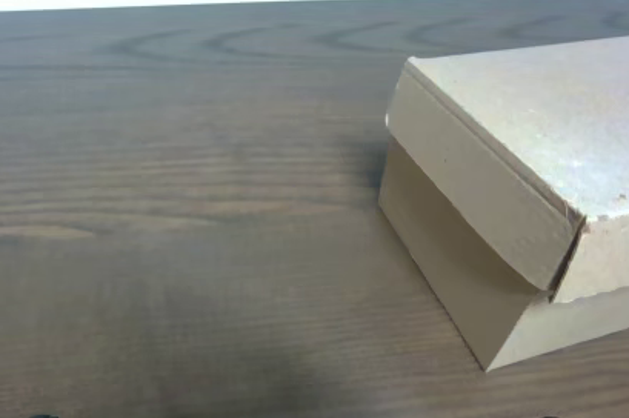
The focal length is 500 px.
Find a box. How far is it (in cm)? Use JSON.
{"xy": [582, 197], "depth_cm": 17.6}
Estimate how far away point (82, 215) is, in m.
0.313
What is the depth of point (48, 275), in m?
0.279
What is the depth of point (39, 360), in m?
0.244
